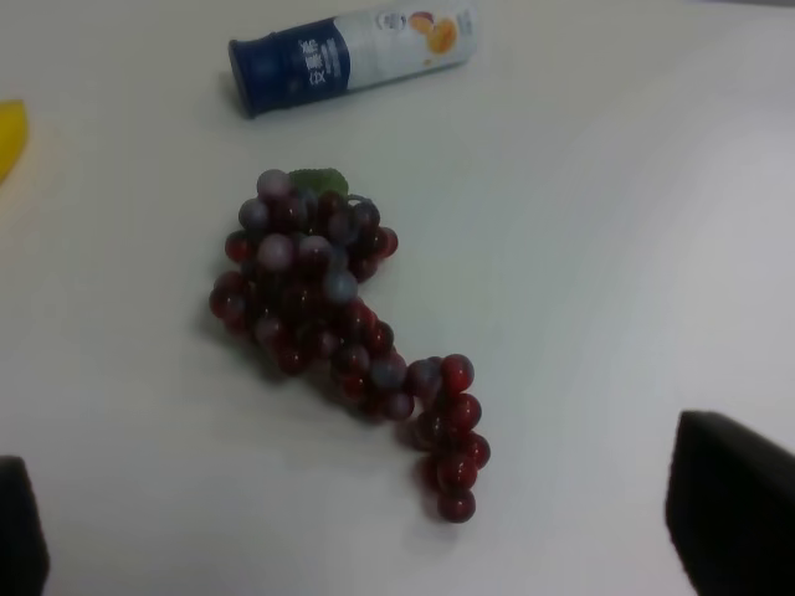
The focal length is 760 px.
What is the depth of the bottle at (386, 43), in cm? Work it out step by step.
Physical span ≈ 17.1 cm
Edges: (236, 80), (476, 22)
Span in the image = √((476 − 236)² + (80 − 22)²) = 247 px
Depth = focal length × physical span / span in the image = 760 × 17.1 / 247 = 52.6 cm
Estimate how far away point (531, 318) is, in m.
0.445
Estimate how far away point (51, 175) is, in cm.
49.4
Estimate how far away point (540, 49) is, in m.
0.581
